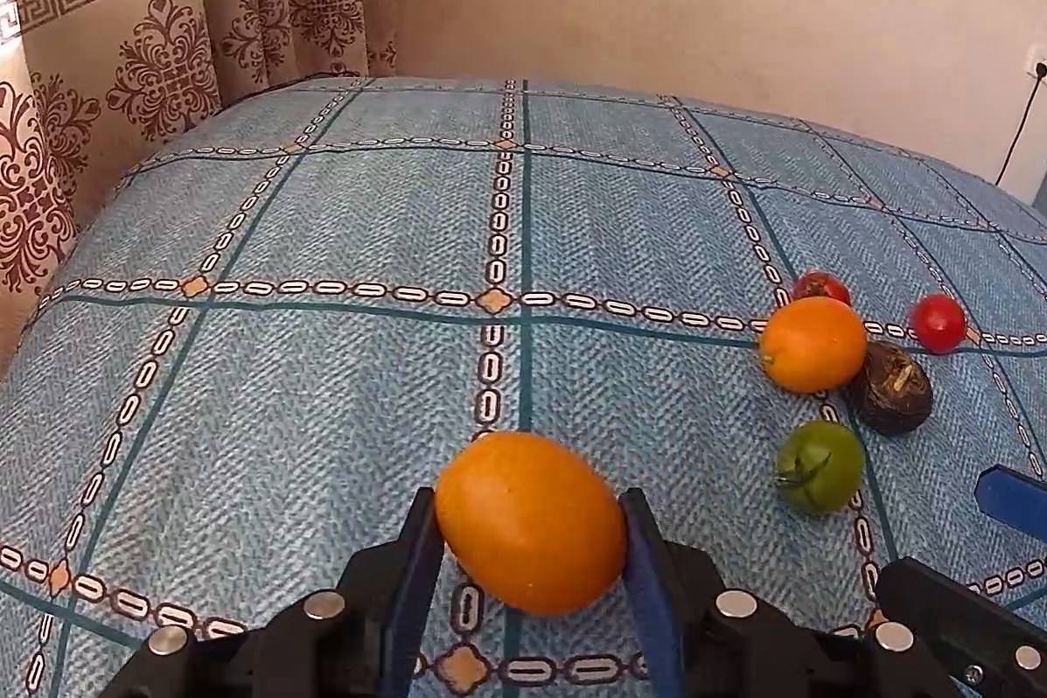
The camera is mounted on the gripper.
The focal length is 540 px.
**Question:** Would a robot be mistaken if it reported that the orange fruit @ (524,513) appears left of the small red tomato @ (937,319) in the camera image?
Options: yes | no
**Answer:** no

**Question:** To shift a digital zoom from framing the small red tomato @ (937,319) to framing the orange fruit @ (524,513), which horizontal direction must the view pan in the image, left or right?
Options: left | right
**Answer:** left

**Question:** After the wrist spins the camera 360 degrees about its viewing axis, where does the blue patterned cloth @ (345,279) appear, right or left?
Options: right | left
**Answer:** left

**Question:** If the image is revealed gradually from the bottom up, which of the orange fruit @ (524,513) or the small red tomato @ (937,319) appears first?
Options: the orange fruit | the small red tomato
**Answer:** the orange fruit

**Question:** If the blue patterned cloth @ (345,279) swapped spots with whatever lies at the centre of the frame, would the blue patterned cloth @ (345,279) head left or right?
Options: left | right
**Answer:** right

